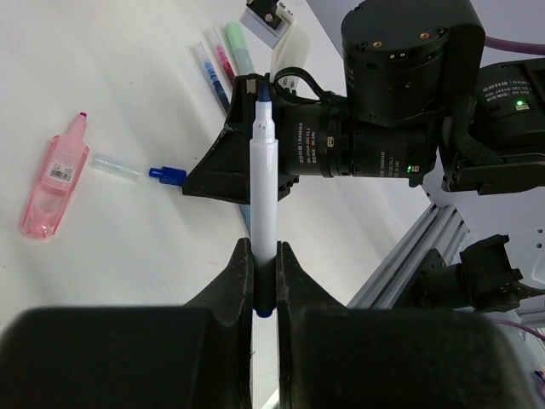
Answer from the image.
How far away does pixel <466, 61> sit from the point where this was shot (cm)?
17.3 cm
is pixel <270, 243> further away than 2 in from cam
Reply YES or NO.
YES
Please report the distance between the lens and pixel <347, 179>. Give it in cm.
51.6 cm
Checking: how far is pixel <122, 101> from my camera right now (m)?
0.318 m
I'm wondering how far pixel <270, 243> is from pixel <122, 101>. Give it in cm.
27.4 cm
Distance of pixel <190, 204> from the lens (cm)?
32.1 cm
